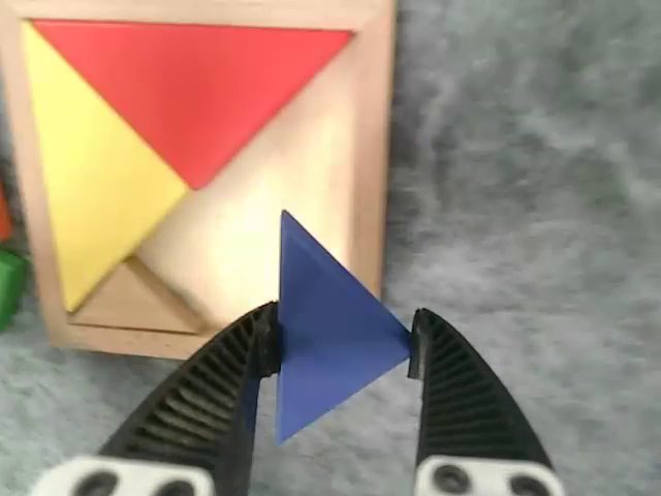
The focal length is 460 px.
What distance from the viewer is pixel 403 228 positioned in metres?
0.156

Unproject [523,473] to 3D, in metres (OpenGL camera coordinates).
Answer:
(0.029, -0.036, -0.075)

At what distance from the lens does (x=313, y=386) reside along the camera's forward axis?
12.6cm

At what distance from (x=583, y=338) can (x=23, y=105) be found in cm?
20.0

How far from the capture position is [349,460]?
0.186 meters

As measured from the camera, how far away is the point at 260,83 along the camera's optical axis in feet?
0.456

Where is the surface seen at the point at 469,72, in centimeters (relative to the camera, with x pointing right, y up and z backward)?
(3.9, 5.3, -14.0)

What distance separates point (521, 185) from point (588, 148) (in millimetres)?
22

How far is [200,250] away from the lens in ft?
0.536

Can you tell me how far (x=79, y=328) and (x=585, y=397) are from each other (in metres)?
0.184

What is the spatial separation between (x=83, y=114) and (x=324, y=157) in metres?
0.078

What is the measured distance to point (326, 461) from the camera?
0.613 feet

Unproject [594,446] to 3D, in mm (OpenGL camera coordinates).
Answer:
(93, -73, -172)

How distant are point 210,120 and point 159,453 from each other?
99 millimetres

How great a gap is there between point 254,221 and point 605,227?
11.4cm

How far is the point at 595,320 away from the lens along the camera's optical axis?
15.8 cm

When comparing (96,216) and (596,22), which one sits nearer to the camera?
(596,22)

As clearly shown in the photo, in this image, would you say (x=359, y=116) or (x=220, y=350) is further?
(x=359, y=116)

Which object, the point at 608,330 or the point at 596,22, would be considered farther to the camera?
the point at 608,330

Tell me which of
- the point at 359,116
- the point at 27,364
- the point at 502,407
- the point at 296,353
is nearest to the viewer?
the point at 502,407

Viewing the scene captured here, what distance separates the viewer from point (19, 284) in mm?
175

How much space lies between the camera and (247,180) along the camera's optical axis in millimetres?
154

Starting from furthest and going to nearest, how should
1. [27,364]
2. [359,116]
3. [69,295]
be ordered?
1. [27,364]
2. [69,295]
3. [359,116]
